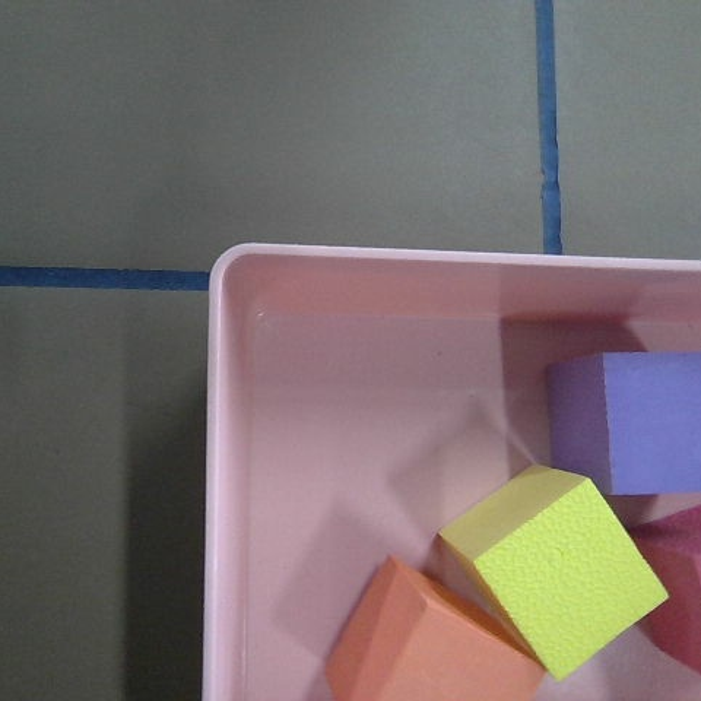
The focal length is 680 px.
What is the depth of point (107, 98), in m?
0.35
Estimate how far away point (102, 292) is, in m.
0.34
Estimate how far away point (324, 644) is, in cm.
33.4
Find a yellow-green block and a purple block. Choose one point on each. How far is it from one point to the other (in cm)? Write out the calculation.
Yellow-green block: pixel (545, 548), depth ~ 28.3 cm
Purple block: pixel (641, 422), depth ~ 29.4 cm
Offset across the image ~ 6.8 cm
Depth offset = 29.4 - 28.3 = 1.1 cm
Distance = sqrt(offset across the image**2 + depth offset**2) = sqrt(6.8**2 + 1.1**2) = 6.9 cm
